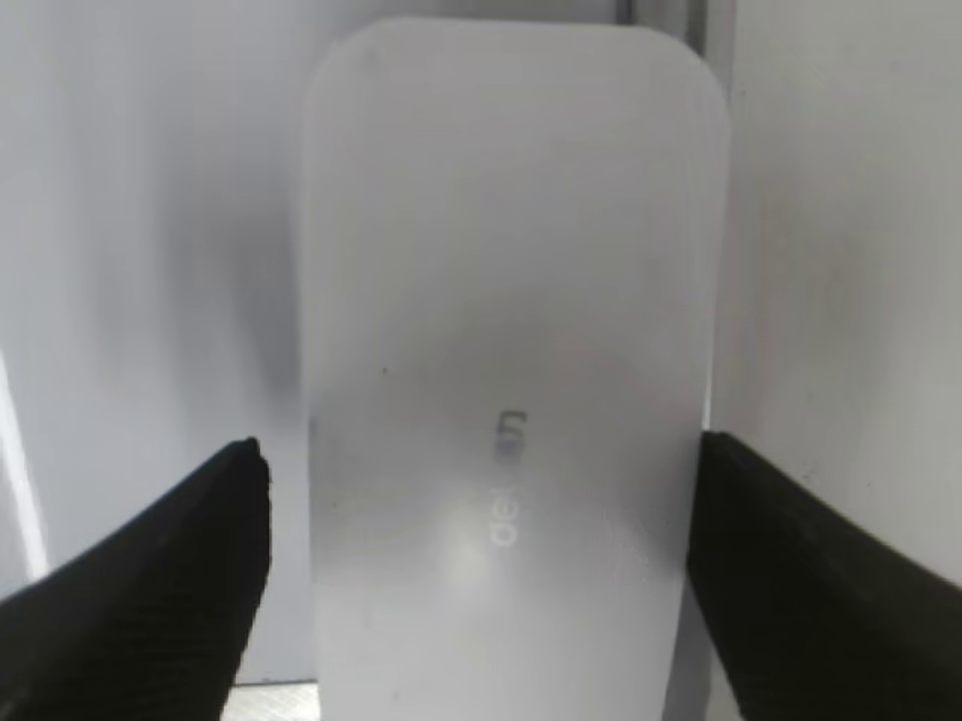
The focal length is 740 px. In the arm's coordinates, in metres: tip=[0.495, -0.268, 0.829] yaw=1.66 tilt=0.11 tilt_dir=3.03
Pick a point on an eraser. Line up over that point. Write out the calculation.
Eraser: pixel (511, 377)
Going straight down, the gripper lands at: (477, 487)
Error right in the picture ~ 0.006 m
Error up in the picture ~ 0.021 m
Picture right, in the arm's axes = (cos(yaw), sin(yaw)) = (cos(1.66), sin(1.66)) = (-0.089, 0.996)
Picture up, in the arm's axes = (-sin(yaw), cos(yaw)) = (-0.996, -0.089)
Move = error right * picture right + error up * picture up = 0.006 * (-0.089, 0.996) + 0.021 * (-0.996, -0.089) = (-0.021, 0.004) m
Goal = tip + move = (0.495, -0.268) + (-0.021, 0.004) = (0.474, -0.264) m
Distance to move = sqrt((-0.021)**2 + 0.004**2) = 0.021 m
Already lined up (within 0.02 m)? 0.021 >= 0.02, so no
